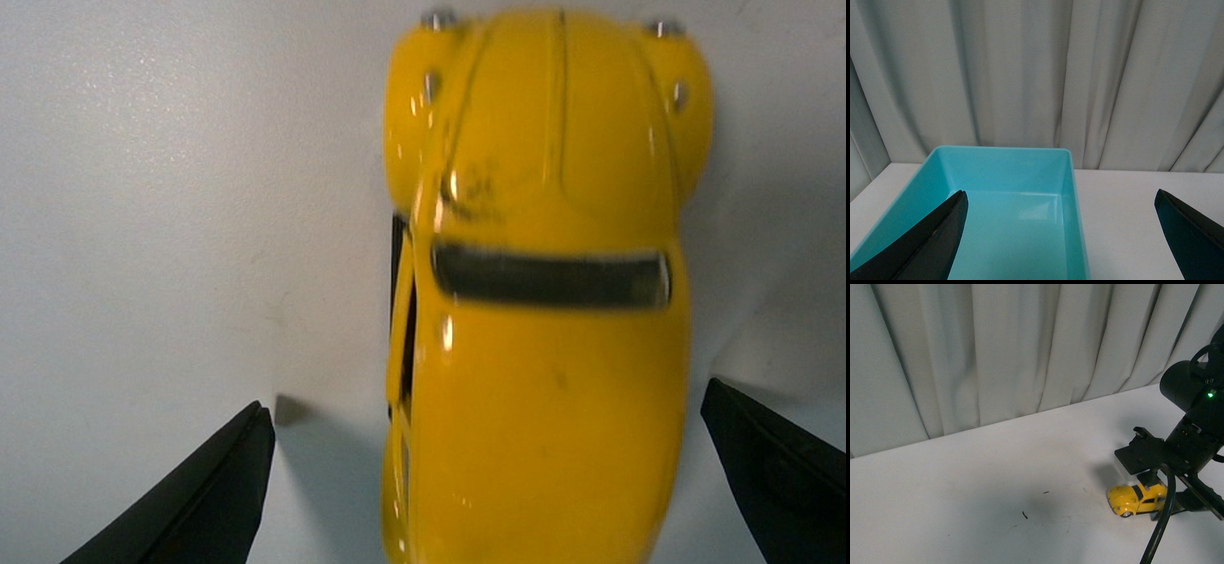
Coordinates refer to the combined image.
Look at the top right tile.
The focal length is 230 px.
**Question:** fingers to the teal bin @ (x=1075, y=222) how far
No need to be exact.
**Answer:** Roughly 20 cm.

